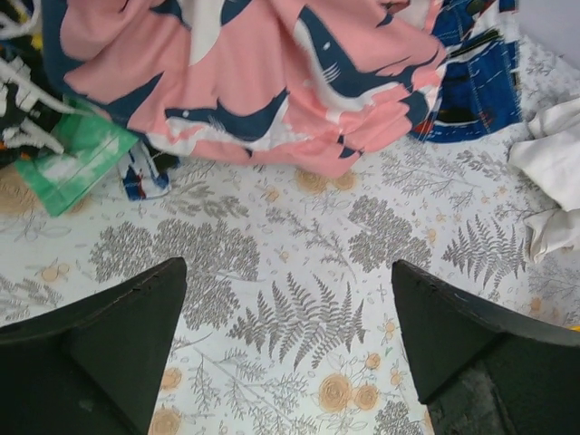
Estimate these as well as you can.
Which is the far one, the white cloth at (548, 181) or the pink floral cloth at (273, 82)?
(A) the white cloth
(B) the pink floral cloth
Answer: (A)
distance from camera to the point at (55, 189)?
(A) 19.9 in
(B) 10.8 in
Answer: (B)
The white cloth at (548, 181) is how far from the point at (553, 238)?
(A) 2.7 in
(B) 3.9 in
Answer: (B)
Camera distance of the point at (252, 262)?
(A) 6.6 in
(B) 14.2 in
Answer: (B)
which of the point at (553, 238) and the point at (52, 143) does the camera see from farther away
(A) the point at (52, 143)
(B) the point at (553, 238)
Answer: (B)
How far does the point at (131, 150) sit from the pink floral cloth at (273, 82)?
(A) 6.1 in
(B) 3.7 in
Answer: (A)
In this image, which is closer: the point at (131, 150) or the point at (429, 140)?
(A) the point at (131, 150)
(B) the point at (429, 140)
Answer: (A)
